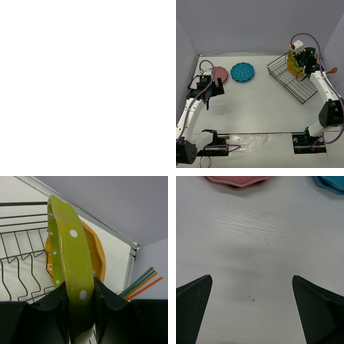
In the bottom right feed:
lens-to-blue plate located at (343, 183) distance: 26 centimeters
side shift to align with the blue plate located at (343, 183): right by 17 centimeters
